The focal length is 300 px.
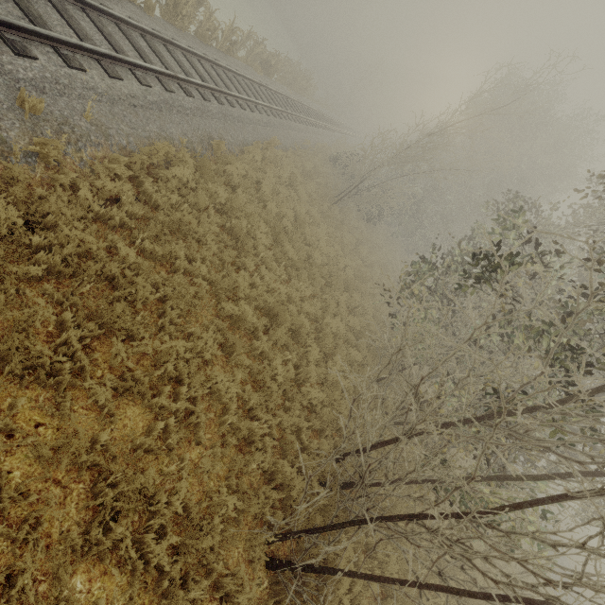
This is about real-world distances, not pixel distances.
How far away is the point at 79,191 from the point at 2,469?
4.14 m

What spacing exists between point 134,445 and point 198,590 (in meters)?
1.94

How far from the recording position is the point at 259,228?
960 cm

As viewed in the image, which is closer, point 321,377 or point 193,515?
point 193,515

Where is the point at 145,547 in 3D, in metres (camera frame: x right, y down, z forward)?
(-1.95, 3.04, 3.75)

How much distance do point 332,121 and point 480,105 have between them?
23.9 metres

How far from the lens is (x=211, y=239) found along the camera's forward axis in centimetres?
734

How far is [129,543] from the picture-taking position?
11.4 ft

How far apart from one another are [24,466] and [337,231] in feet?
50.3

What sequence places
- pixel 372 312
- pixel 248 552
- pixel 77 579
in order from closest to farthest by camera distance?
1. pixel 77 579
2. pixel 248 552
3. pixel 372 312

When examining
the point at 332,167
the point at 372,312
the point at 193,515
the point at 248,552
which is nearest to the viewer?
the point at 193,515

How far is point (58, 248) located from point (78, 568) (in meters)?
4.07

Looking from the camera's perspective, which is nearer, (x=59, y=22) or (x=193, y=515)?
(x=193, y=515)

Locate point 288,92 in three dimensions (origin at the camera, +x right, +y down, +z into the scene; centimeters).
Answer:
(-108, -1662, 2391)

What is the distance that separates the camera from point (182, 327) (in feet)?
18.5

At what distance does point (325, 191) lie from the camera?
60.1 feet

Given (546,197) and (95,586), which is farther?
(546,197)

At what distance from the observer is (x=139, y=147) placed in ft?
22.6

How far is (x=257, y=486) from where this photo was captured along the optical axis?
5.60 metres

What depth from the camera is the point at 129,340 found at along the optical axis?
16.5 ft

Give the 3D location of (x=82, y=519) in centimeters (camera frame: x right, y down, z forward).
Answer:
(-260, 256, 358)

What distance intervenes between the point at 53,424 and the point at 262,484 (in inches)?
141

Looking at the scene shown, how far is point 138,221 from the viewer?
6402 mm
